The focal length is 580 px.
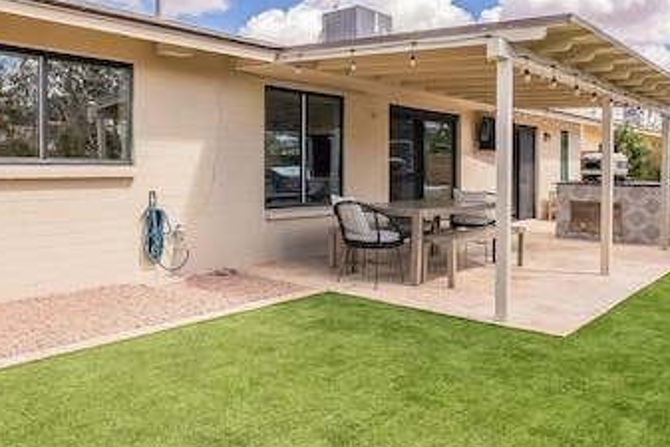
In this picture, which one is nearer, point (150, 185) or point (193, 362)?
point (193, 362)

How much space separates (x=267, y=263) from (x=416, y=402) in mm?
4768

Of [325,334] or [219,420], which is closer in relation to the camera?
[219,420]

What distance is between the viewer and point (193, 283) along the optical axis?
685 centimetres

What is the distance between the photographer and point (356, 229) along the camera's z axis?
23.4 feet

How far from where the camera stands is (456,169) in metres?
12.7

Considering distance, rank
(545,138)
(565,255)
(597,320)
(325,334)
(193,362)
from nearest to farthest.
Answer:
(193,362) → (325,334) → (597,320) → (565,255) → (545,138)

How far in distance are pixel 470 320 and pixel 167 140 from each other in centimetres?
379

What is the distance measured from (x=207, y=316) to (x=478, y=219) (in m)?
5.27

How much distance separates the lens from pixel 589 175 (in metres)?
17.1

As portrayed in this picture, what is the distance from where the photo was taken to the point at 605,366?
465 cm

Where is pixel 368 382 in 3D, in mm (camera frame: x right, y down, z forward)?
(186, 1013, 3997)

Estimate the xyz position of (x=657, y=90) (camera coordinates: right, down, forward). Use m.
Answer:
(4.87, -2.12, 9.93)

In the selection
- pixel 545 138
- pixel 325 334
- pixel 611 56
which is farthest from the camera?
pixel 545 138

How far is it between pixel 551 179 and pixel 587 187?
5301mm

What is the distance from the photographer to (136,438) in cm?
296

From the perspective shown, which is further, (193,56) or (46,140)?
(193,56)

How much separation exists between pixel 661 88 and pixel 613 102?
2.79 ft

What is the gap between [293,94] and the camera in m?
8.48

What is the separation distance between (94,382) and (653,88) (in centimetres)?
924

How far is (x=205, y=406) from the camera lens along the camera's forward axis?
3432mm

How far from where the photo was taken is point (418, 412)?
11.7 feet

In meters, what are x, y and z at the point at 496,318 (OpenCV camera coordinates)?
(1.42, 0.85, 5.86)
